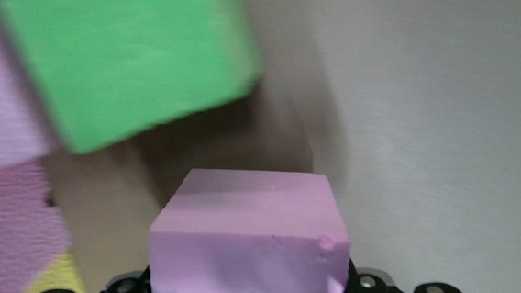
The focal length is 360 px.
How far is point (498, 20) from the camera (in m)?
0.156
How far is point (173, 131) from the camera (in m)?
0.175
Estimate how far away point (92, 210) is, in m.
0.188
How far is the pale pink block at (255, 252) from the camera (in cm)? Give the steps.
Real span ≈ 6.1 cm
Edge pixels: (150, 252), (349, 252)
Apparent span = 349 − 150 = 199 px
Distance from the camera = focal length × real span / apparent span = 360 × 6.1 / 199 = 11.0 cm
